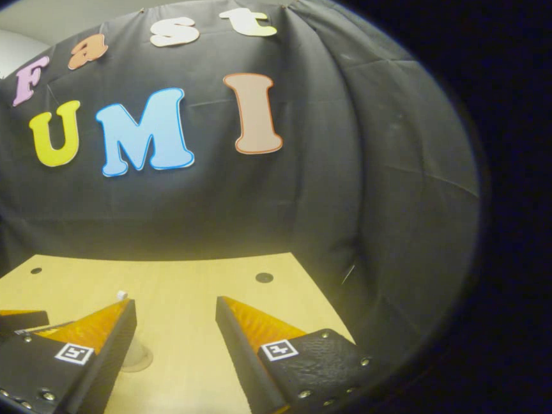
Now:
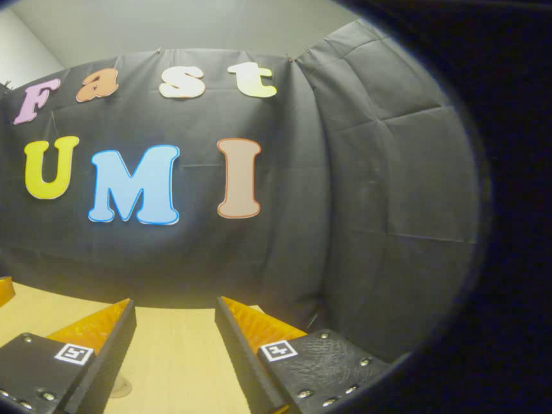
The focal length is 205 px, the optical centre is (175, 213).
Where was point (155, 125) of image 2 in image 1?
[154, 73]
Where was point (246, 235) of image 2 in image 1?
[272, 172]
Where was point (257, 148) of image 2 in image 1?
[268, 81]
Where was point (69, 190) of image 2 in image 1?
[80, 151]
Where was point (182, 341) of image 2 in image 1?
[211, 294]
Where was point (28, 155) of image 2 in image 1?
[34, 129]
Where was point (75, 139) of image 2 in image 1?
[76, 103]
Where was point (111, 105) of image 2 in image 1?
[104, 64]
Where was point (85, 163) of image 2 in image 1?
[90, 122]
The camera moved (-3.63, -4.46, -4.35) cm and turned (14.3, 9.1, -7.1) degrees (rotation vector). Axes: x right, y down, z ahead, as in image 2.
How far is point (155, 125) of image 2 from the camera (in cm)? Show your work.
In image 1: (154, 73)
Lens distortion: too large to triangulate
Estimated depth ≈ 73.5 cm
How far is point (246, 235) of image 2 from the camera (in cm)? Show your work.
In image 1: (272, 172)
Lens distortion: too large to triangulate
Estimated depth ≈ 67.7 cm
